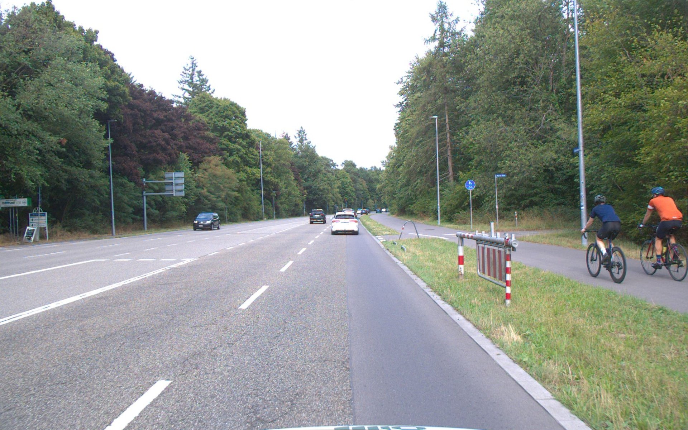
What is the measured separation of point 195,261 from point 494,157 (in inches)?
1032

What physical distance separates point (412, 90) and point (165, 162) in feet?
102

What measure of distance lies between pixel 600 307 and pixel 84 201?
1767 inches

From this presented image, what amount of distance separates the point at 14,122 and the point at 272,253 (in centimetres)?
2011

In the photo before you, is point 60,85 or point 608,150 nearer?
point 608,150

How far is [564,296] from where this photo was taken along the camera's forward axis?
400 inches

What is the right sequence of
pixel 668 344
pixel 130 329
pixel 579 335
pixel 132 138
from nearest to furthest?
pixel 668 344 < pixel 579 335 < pixel 130 329 < pixel 132 138

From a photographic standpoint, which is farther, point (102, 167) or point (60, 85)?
point (102, 167)

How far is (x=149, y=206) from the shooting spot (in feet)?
186

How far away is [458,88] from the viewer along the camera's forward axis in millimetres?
58371

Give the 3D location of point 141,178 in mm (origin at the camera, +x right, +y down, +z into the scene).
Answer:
(-18091, -2756, 50195)

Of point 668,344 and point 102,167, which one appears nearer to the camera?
point 668,344

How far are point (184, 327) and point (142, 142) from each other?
5270 cm

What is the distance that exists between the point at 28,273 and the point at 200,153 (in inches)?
2313

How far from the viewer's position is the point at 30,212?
39278 millimetres

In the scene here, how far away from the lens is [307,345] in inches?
269

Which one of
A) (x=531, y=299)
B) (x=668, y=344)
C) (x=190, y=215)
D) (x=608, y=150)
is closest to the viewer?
(x=668, y=344)

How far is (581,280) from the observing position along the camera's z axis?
11.8 meters

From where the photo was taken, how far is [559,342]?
21.8ft

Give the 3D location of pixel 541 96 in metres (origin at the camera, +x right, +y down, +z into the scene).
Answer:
(12.84, -7.34, 38.67)

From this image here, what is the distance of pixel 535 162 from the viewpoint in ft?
112

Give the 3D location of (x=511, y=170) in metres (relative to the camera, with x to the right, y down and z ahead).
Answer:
(9.69, -2.33, 34.67)

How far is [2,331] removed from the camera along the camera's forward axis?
779cm
